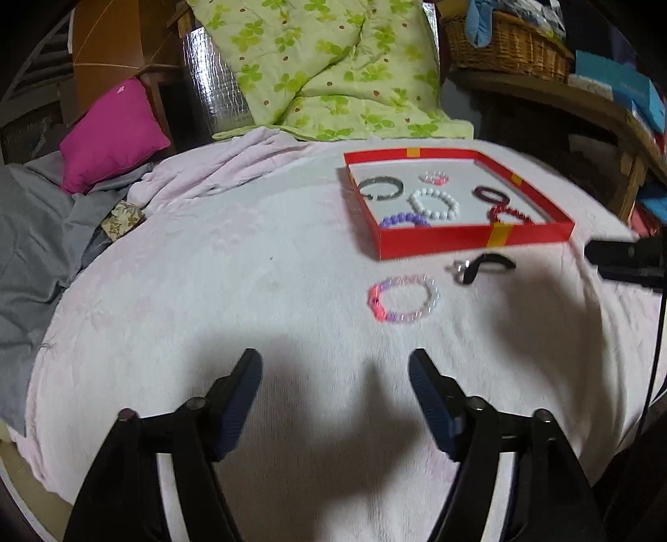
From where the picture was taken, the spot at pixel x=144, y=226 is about 0.42 m away.
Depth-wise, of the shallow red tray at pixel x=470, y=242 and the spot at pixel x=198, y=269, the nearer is the shallow red tray at pixel x=470, y=242.
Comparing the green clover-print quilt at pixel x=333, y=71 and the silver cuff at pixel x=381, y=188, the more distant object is the green clover-print quilt.
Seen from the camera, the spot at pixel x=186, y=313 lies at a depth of 0.21 m.
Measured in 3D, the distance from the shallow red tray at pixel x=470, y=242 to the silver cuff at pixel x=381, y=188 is 0.16 m.
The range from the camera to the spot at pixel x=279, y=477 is 0.11 m.
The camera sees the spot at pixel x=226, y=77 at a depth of 0.68 m.
